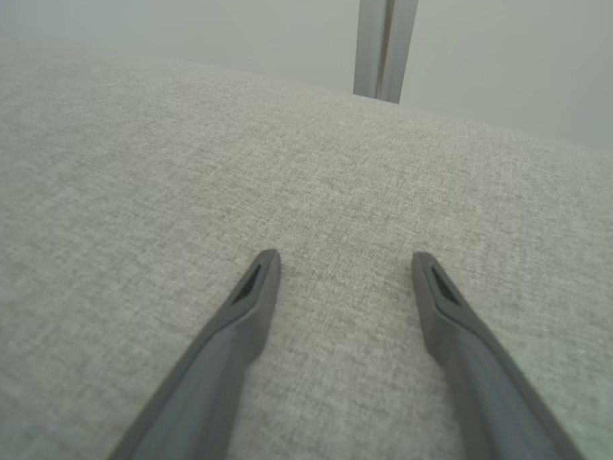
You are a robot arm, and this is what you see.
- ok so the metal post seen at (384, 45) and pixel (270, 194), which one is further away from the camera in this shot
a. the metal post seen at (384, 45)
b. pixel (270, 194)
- a. the metal post seen at (384, 45)
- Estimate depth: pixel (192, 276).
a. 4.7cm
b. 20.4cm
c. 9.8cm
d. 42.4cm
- c. 9.8cm
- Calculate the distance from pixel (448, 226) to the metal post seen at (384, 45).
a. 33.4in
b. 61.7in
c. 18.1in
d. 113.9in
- c. 18.1in
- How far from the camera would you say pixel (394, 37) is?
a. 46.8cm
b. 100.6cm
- a. 46.8cm
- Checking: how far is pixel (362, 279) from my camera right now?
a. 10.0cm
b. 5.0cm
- a. 10.0cm
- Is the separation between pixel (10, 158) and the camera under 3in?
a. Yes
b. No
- b. No
